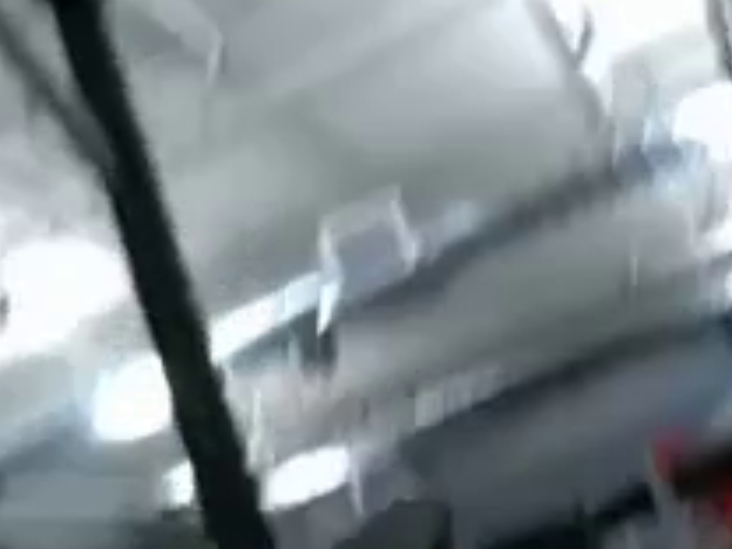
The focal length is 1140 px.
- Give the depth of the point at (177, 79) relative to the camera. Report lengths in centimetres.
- The point at (177, 79) sits about 268 centimetres away.
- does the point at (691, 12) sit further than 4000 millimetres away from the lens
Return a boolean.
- false
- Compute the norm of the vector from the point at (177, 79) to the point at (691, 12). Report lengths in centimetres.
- Straight line: 125 centimetres.
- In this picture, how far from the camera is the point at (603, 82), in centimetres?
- 302 centimetres from the camera.
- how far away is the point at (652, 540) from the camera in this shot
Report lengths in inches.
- The camera is 115 inches from the point at (652, 540).
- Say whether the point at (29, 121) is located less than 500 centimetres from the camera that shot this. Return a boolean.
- true
